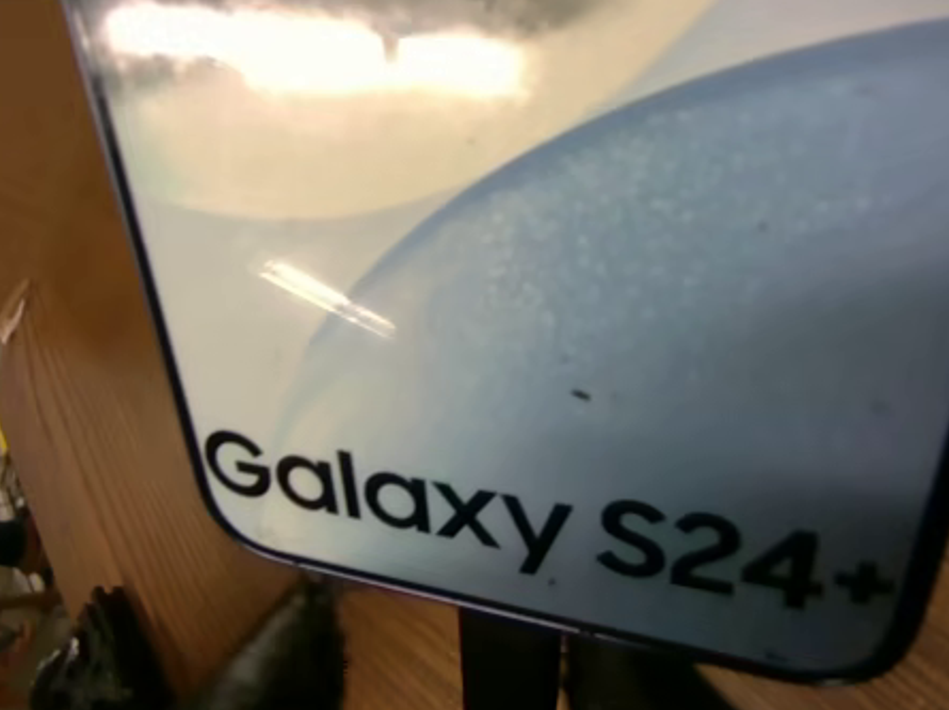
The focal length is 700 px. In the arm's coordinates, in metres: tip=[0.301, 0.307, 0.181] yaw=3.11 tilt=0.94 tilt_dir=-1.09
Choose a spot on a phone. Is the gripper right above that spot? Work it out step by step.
Phone: at (587, 227)
Where the gripper would land: (775, 605)
Error right in the picture ~ 0.037 m (as if seen from straight overhead; perspective puts the point's pixel left of the landing spot)
Error up in the picture ~ 0.028 m
Picture right, in the arm's axes = (cos(yaw), sin(yaw)) = (cos(3.11), sin(3.11)) = (-1.000, 0.032)
Picture up, in the arm's axes = (-sin(yaw), cos(yaw)) = (-0.032, -1.000)
Move = error right * picture right + error up * picture up = 0.037 * (-1.000, 0.032) + 0.028 * (-0.032, -1.000) = (-0.038, -0.027) m
Goal = tip + move = (0.301, 0.307) + (-0.038, -0.027) = (0.263, 0.280) m
Distance to move = sqrt((-0.038)**2 + (-0.027)**2) = 0.047 m
Lined up (within 0.02 m)? 0.047 >= 0.02, so no
